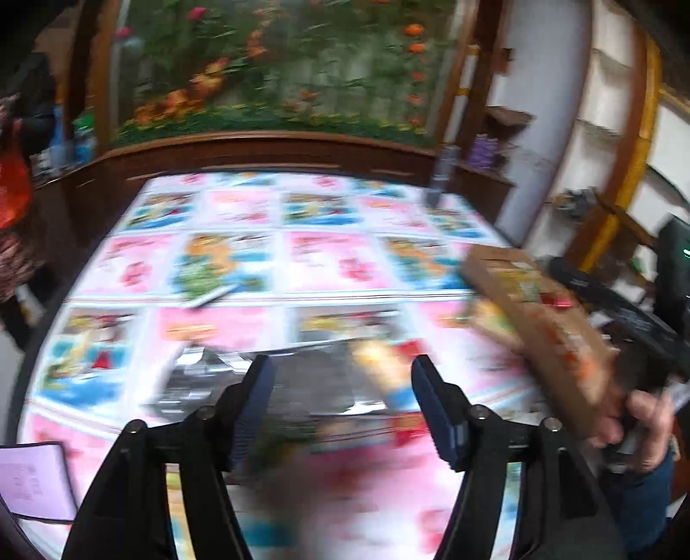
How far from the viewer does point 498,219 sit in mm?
1592

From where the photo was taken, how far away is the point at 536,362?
0.784 feet

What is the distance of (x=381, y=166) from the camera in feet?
4.25

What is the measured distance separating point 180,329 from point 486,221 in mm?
675

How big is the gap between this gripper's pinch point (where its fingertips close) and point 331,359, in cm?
5.3

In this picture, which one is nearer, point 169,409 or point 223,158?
point 169,409

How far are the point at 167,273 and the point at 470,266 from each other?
39.4 cm

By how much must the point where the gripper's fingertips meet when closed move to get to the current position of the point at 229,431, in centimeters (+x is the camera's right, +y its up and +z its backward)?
(-3.4, -0.7, 6.5)

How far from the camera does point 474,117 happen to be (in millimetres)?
1222

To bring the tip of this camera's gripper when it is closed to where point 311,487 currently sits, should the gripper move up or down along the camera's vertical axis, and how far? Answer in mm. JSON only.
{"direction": "down", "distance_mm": 105}

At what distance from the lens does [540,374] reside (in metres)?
0.24

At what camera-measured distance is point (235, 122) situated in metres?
0.99

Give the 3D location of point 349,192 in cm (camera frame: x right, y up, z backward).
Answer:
(1.2, 20.4, -52.9)

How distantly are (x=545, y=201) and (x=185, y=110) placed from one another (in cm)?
181.3

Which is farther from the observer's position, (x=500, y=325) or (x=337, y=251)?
(x=337, y=251)

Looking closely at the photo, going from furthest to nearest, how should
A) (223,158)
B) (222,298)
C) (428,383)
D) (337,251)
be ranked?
(223,158), (337,251), (222,298), (428,383)

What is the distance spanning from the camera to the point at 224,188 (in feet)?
1.49

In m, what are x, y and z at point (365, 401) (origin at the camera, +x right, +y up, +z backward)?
(0.014, -0.072, -0.161)

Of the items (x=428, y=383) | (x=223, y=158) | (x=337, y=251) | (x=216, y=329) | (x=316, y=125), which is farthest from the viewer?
(x=316, y=125)

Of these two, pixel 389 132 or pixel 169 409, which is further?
pixel 389 132

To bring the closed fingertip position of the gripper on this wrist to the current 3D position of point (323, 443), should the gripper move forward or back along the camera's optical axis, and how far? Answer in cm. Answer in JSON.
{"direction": "forward", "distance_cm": 4.6}

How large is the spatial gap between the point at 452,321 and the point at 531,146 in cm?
171.9

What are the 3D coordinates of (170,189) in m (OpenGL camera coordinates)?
(-0.348, 0.204, -0.425)

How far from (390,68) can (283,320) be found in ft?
4.70

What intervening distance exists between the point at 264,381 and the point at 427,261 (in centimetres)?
34.0

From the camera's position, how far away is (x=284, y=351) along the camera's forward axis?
0.628 feet

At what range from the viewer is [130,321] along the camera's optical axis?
0.701 feet
